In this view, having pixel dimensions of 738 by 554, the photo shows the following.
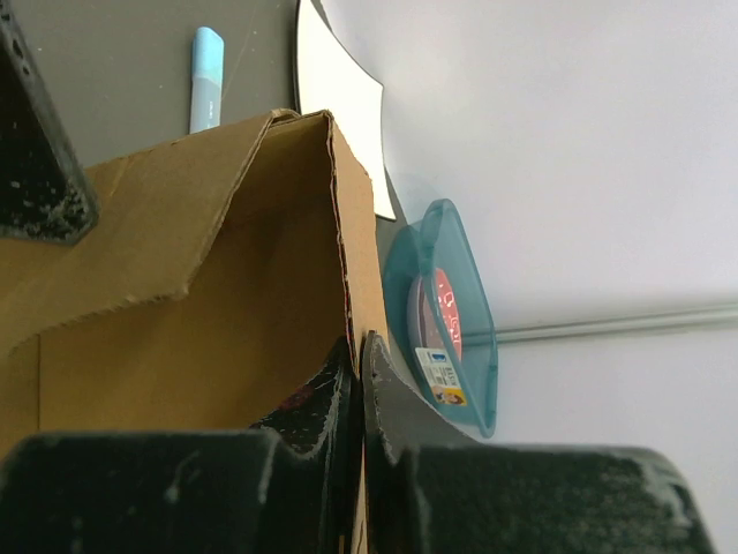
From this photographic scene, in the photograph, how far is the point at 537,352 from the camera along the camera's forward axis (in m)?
0.843

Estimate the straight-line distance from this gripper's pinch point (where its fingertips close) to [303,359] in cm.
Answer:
3.9

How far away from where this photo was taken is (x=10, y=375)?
20.3 cm

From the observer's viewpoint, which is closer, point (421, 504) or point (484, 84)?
point (421, 504)

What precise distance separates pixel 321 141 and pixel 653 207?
692 millimetres

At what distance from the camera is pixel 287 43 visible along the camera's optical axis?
483mm

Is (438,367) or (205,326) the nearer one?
(205,326)

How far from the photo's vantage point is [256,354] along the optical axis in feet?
0.607

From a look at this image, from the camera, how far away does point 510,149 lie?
67.3cm

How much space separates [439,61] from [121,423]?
595 mm

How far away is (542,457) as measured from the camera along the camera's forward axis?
1.29 inches

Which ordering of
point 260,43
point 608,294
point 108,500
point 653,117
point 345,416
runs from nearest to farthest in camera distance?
point 108,500, point 345,416, point 260,43, point 653,117, point 608,294

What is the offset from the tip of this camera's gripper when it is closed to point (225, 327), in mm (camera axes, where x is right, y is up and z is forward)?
(-57, 1, 41)

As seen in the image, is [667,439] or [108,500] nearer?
[108,500]

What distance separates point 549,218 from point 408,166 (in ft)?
0.795

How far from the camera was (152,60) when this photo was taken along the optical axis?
1.026ft

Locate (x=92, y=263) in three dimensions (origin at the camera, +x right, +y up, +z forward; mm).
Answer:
(-68, 4, 111)

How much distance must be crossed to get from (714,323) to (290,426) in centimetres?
88.6

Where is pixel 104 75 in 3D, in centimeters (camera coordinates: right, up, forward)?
(-16.4, 12.7, 27.6)

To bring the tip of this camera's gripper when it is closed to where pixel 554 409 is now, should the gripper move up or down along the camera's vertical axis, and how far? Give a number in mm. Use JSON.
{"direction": "down", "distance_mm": 190}

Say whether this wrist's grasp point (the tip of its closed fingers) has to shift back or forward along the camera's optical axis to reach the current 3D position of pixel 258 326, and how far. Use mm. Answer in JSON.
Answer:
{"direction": "forward", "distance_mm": 38}

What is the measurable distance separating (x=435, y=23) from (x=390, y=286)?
35.4 cm

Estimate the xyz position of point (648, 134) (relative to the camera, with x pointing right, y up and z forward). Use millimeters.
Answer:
(382, 200, 609)

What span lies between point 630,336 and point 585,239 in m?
0.207

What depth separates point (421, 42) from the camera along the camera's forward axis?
1.997 feet

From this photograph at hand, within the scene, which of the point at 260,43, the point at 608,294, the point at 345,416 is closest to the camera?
the point at 345,416

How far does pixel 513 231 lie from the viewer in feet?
2.487
